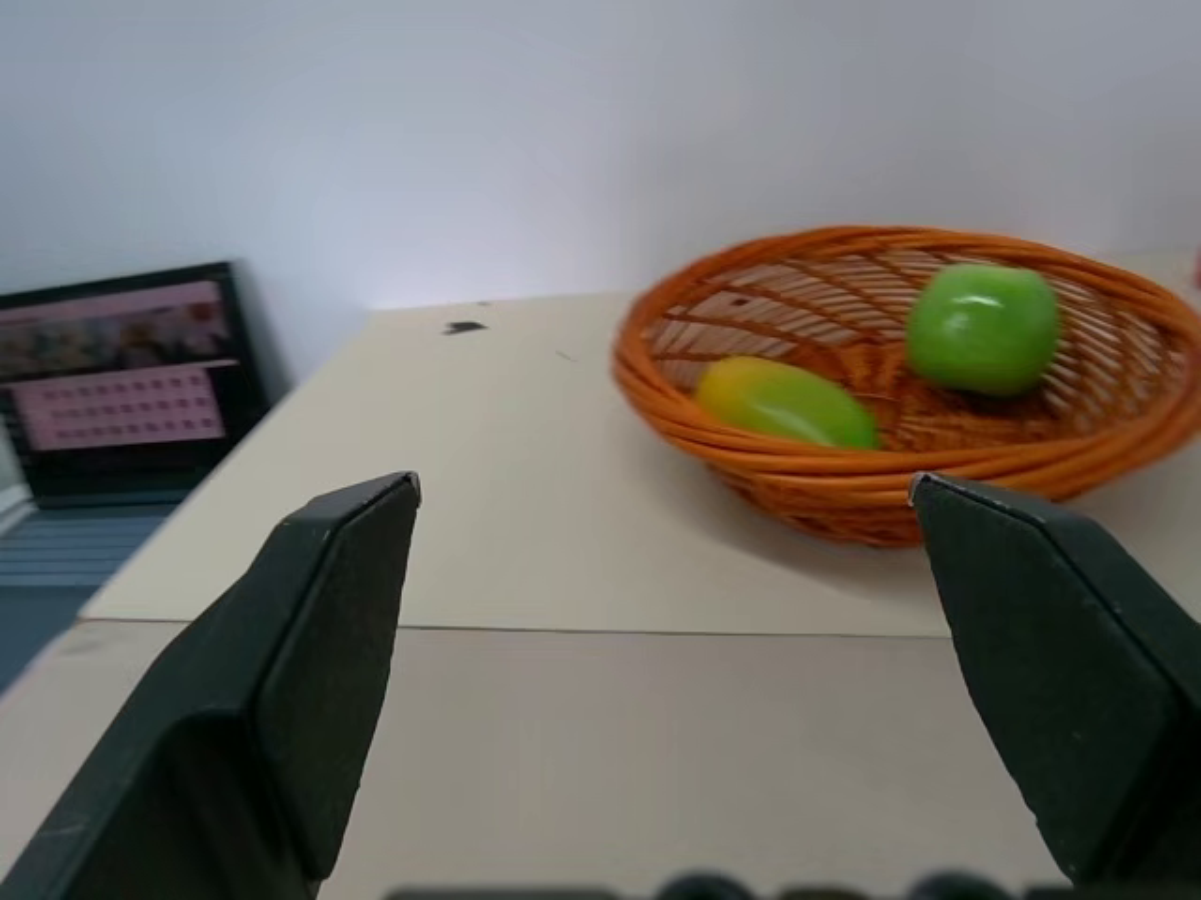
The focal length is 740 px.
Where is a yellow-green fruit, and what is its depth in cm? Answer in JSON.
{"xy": [789, 404], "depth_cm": 33.5}
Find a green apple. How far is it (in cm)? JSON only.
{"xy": [984, 323], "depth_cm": 36.3}
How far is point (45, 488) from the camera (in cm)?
80.4
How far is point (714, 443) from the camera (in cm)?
30.6
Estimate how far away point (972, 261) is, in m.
0.446
